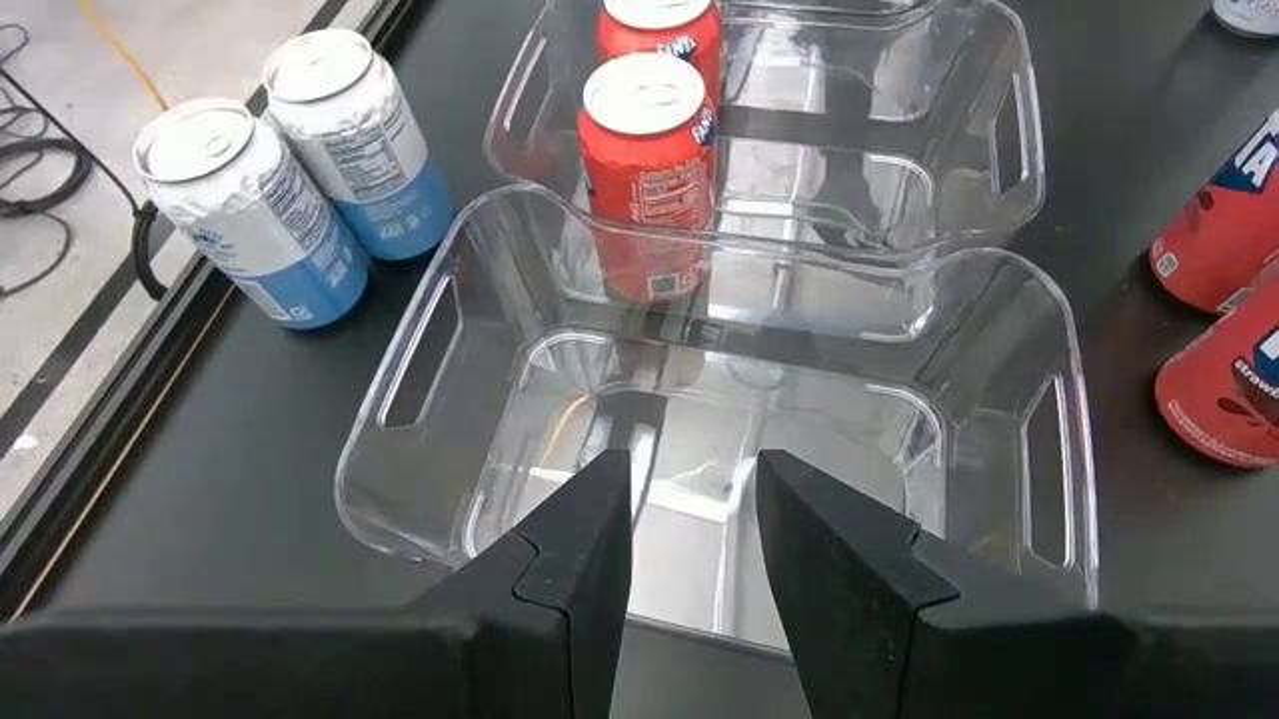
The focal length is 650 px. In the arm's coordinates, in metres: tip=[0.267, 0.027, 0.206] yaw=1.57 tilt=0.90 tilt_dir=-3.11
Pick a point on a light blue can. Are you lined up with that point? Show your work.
Light blue can: at (344, 118)
Spot straight below the gripper: (693, 656)
Gap right in the picture ≈ -0.161 m
Gap up in the picture ≈ 0.228 m
Picture right, in the arm's axes = (cos(yaw), sin(yaw)) = (cos(1.57), sin(1.57)) = (0.001, 1.000)
Picture up, in the arm's axes = (-sin(yaw), cos(yaw)) = (-1.000, 0.001)
Move = gap right * picture right + gap up * picture up = -0.161 * (0.001, 1.000) + 0.228 * (-1.000, 0.001) = (-0.228, -0.161) m
Goal = tip + move = (0.267, 0.027) + (-0.228, -0.161) = (0.039, -0.134) m
Length of the move = sqrt((-0.228)^2 + (-0.161)^2) = 0.279 m
Lined up (within 0.02 m)? 0.279 >= 0.02, so no
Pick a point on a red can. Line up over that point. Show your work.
Red can: at (646, 118)
Spot straight below the gripper: (693, 656)
Gap right in the picture ≈ -0.013 m
Gap up in the picture ≈ 0.196 m
Picture right, in the arm's axes = (cos(yaw), sin(yaw)) = (cos(1.57), sin(1.57)) = (0.001, 1.000)
Picture up, in the arm's axes = (-sin(yaw), cos(yaw)) = (-1.000, 0.001)
Move = gap right * picture right + gap up * picture up = -0.013 * (0.001, 1.000) + 0.196 * (-1.000, 0.001) = (-0.196, -0.013) m
Goal = tip + move = (0.267, 0.027) + (-0.196, -0.013) = (0.071, 0.014) m
Length of the move = sqrt((-0.196)^2 + (-0.013)^2) = 0.196 m
Lined up before the move (within 0.02 m)? 0.196 >= 0.02, so no
